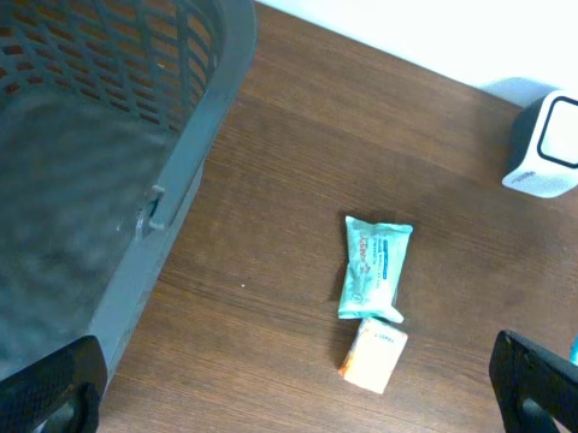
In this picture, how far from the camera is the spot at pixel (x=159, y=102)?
About 43.3 centimetres.
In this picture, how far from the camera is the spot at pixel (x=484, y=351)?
About 50.3 centimetres.
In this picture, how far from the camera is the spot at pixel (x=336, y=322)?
About 48.3 centimetres.
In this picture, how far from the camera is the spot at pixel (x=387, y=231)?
About 49.7 centimetres.
